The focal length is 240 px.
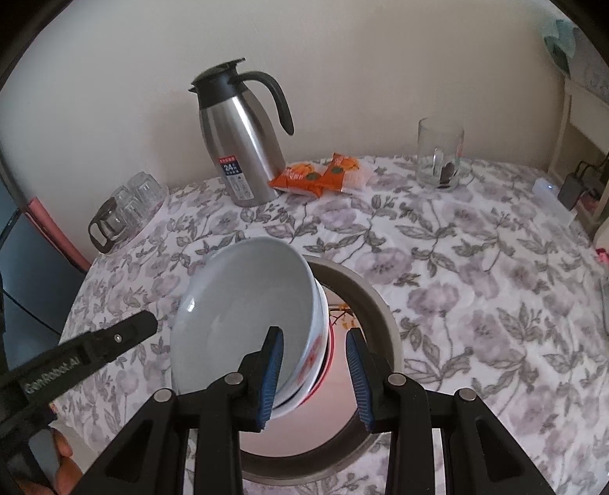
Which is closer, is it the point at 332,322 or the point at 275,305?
the point at 275,305

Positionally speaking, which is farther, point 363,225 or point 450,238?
point 363,225

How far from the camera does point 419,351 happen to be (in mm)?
220

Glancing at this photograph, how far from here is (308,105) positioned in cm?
45.7

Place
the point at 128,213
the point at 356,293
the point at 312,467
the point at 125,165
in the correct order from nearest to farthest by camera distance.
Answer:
the point at 312,467 < the point at 356,293 < the point at 128,213 < the point at 125,165

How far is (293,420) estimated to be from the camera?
0.16 metres

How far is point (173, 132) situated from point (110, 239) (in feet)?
1.12

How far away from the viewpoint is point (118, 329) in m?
0.11

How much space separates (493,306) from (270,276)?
275 mm

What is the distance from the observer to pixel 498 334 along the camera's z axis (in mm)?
202

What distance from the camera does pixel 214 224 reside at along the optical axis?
18.05 inches

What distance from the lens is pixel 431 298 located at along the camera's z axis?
0.850 ft

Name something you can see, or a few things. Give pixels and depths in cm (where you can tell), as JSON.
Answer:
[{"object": "red-rimmed white bowl", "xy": [324, 346]}, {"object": "steel thermos jug", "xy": [240, 143], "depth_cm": 36.8}, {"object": "glass mug", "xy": [440, 159]}, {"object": "small pot", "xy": [111, 222], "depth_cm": 50.9}]

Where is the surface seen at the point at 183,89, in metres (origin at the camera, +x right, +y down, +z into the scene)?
(-0.290, -0.388, 0.432)

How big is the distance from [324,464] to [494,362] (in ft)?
0.70

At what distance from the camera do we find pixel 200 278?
155 mm

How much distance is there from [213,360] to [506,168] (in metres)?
0.63

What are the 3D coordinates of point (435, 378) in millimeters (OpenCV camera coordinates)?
(139, 135, 199)
